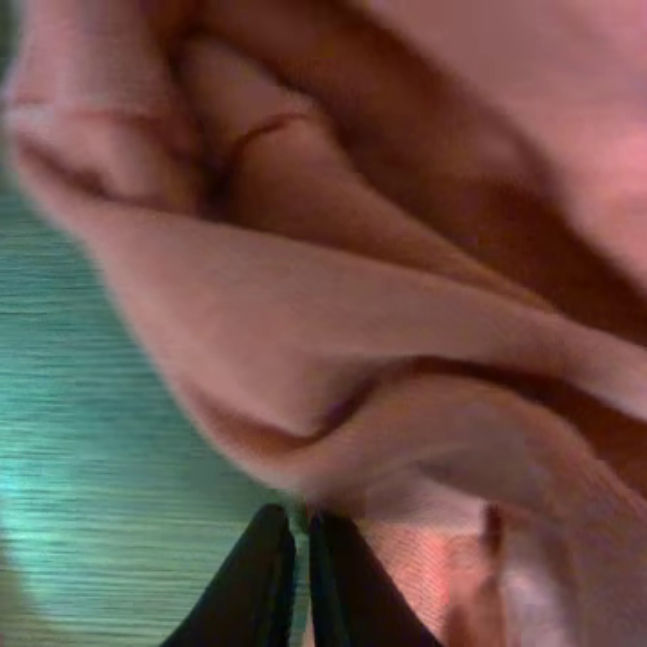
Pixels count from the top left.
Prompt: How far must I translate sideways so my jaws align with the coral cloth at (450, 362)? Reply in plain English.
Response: The side offset from the fingertips to the coral cloth at (450, 362) works out to 21 millimeters to the right.

